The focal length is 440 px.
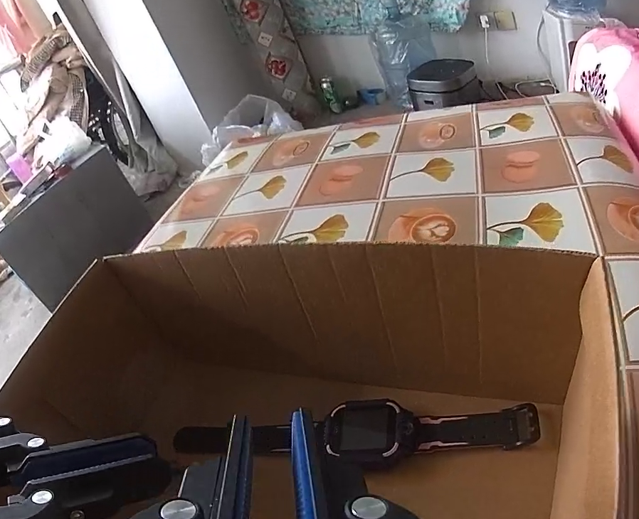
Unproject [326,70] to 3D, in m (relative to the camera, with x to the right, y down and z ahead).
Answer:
(0.054, -0.943, 2.040)

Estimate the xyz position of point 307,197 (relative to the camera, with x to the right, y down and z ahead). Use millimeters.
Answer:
(-13, -70, 490)

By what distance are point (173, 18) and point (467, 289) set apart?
1845 mm

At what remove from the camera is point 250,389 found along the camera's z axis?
0.984 ft

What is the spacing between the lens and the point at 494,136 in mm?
474

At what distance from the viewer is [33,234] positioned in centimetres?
131.6

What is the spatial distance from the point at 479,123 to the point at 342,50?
1665mm

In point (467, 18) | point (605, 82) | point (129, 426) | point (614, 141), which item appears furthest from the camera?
point (467, 18)

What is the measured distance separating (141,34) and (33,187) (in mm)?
752

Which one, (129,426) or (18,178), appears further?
(18,178)

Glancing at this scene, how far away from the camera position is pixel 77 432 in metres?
0.249

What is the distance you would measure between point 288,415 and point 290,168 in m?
0.362

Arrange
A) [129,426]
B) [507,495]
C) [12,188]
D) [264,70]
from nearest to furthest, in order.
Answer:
[507,495]
[129,426]
[12,188]
[264,70]

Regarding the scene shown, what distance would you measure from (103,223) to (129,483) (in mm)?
1590

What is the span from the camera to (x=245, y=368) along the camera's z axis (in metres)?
0.316

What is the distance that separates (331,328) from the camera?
251mm

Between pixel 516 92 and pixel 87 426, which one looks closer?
pixel 87 426

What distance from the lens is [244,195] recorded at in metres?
0.543

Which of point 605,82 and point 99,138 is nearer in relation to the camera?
point 605,82

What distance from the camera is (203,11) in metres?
1.727

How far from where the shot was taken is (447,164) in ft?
1.510

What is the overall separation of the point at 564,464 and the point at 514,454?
35 millimetres

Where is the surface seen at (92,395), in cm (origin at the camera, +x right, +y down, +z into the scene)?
(-15.8, 9.2, 26.5)
